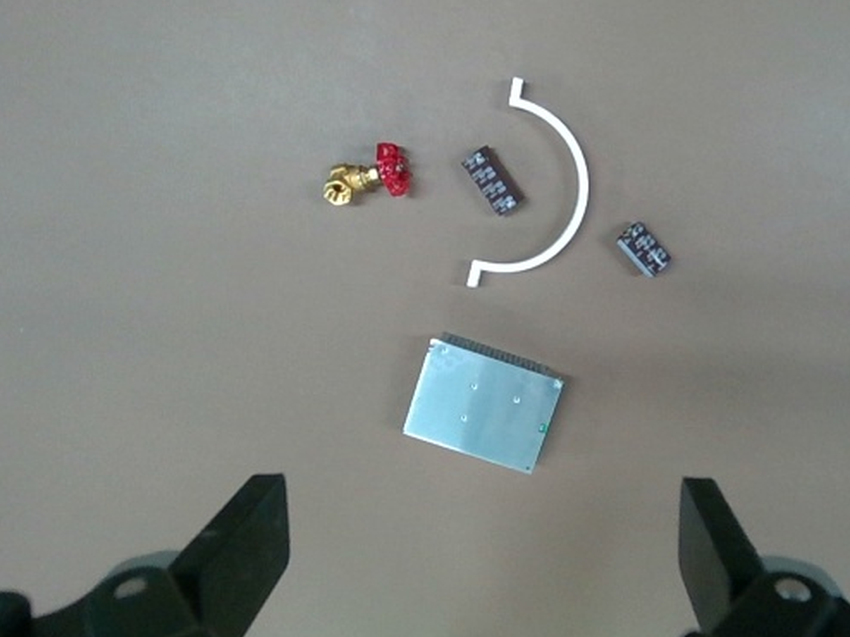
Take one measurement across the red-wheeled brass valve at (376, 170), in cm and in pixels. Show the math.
Physical size ≈ 7.5 cm
Endpoints: (328, 178), (408, 166)
Size in the image = √((408 - 328)² + (178 - 166)²) = 81 px
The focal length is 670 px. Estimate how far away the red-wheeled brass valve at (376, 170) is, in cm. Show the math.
Depth = focal length × physical size / size in the image = 670 × 7.5 / 81 = 62.0 cm
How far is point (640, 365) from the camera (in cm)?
66.1
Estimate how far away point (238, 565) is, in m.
0.13
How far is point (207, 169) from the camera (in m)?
0.65
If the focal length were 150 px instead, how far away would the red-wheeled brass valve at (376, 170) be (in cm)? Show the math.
Depth = focal length × physical size / size in the image = 150 × 7.5 / 81 = 13.9 cm
